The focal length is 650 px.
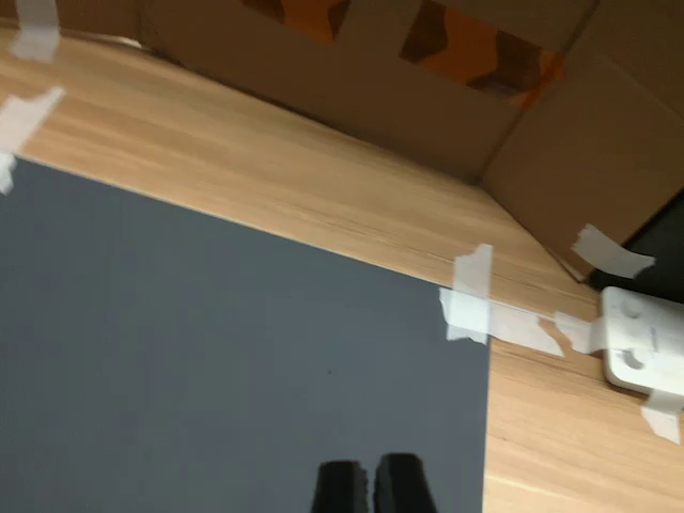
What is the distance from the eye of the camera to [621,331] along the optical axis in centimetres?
49.5

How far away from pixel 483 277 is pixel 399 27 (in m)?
0.199

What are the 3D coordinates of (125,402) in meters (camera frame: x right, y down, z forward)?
(-0.128, 0.085, 0.384)

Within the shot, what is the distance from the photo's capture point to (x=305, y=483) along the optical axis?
1.261 feet

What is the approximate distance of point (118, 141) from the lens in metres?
0.493

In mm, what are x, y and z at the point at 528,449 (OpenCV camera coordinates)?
(123, 128, 437)

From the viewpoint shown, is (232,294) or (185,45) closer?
(232,294)

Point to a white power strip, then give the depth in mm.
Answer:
(647,342), 494 mm

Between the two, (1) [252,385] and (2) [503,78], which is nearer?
(1) [252,385]

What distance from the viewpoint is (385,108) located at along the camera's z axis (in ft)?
1.745

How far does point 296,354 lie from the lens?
0.430 m

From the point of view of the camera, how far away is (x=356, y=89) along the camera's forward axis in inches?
20.68

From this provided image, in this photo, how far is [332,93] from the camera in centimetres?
53.4

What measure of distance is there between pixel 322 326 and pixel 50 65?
302 mm

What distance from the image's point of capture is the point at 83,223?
1.458 ft

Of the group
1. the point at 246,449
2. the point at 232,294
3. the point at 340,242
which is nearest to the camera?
the point at 246,449

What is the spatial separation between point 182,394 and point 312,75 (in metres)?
0.275

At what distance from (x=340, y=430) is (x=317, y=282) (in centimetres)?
10.8
